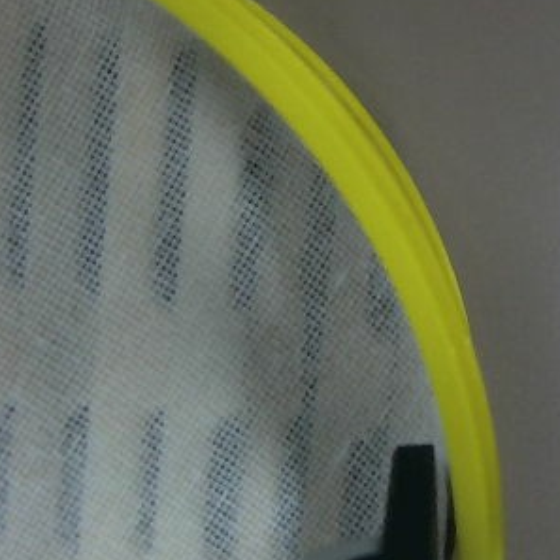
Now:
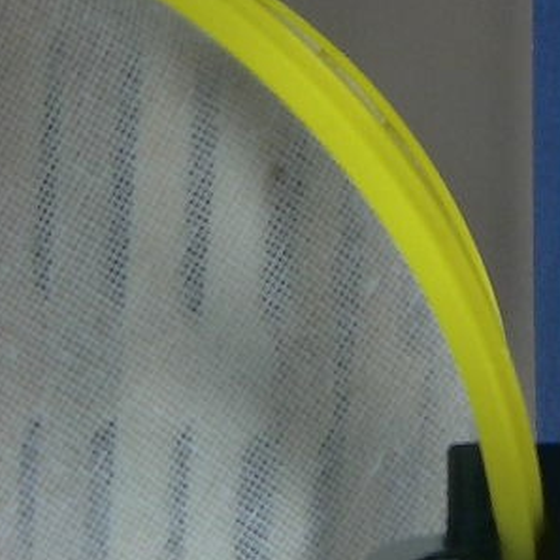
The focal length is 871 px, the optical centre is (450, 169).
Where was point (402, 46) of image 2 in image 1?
[410, 13]
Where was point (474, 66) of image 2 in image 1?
[495, 38]
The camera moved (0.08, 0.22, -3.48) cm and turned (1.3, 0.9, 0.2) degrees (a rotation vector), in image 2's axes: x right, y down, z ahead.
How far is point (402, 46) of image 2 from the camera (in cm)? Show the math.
In image 1: (410, 13)
Lens distortion: small
With the camera's turn undone = (410, 13) rotated by (-1.3, -0.9, -0.2) degrees = (396, 33)
Shift in y = 33 − 46 = -13 px
Pixels from centre = 33 − 169 = -136 px
Depth = (focal length × move down − pixels from centre × move ahead) ÷ shift = (871 × 0.22 − (-136) × (-3.48)) ÷ (-13) = (191.62 − 473.28) ÷ (-13) = -281.66 ÷ (-13) = 21.7 cm
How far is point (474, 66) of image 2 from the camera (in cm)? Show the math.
In image 1: (495, 38)
Lens distortion: small
With the camera's turn undone = (495, 38) rotated by (-1.3, -0.9, -0.2) degrees = (481, 58)
Shift in y = 58 − 66 = -8 px, too small to triangulate
Depth ≈ 22.4 cm
